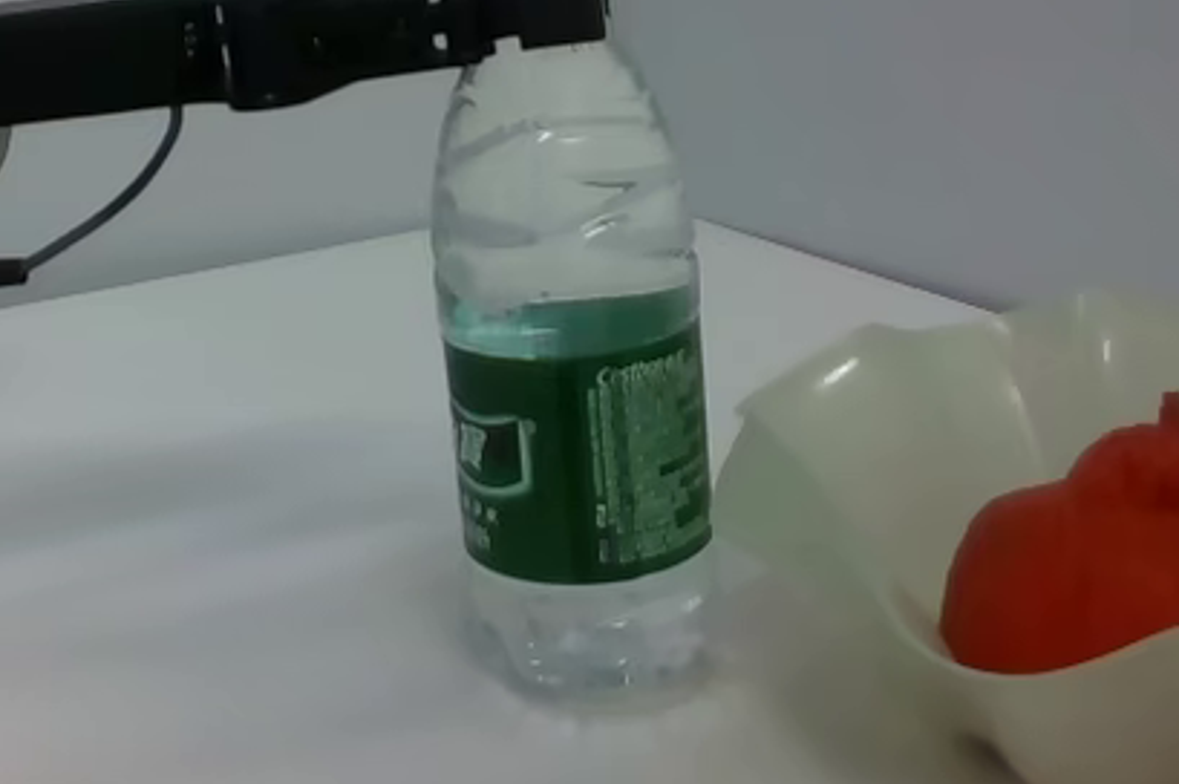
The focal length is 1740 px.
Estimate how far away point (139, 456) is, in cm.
57.2
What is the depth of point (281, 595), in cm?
45.8
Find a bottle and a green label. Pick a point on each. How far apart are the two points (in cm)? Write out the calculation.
Bottle: pixel (566, 237), depth ≈ 37.0 cm
Green label: pixel (583, 453), depth ≈ 37.4 cm
Offset across the image ≈ 4.7 cm
Depth offset = 37.4 - 37.0 = 0.4 cm
Distance = sqrt(offset across the image^2 + depth offset^2) = sqrt(4.7^2 + 0.4^2) = 4.7 cm
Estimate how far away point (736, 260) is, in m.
0.75
